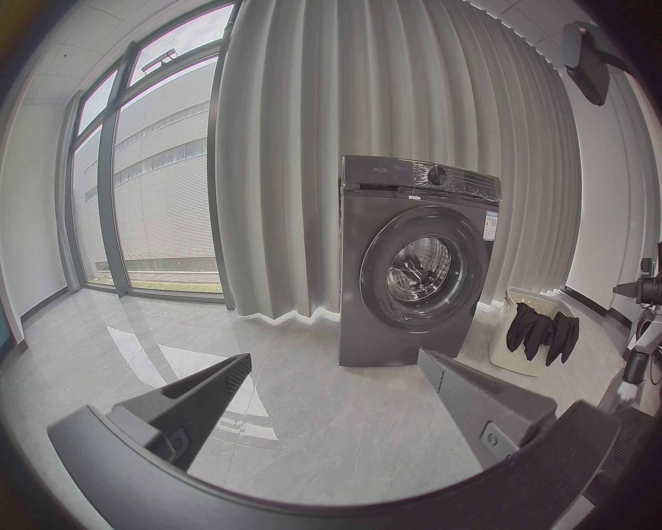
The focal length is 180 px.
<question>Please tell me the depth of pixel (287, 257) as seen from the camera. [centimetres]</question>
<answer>Estimated at 102.2 cm.</answer>
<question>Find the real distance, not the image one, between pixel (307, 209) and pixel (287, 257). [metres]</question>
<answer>Around 0.301 m, point to point.</answer>
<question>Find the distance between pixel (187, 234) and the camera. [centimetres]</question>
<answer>Roughly 117.2 cm from the viewpoint.</answer>
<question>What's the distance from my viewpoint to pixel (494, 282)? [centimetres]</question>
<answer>Close to 106.7 cm.</answer>
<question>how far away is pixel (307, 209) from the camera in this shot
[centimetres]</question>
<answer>89.3 cm.</answer>
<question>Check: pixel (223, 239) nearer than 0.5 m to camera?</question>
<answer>nope</answer>
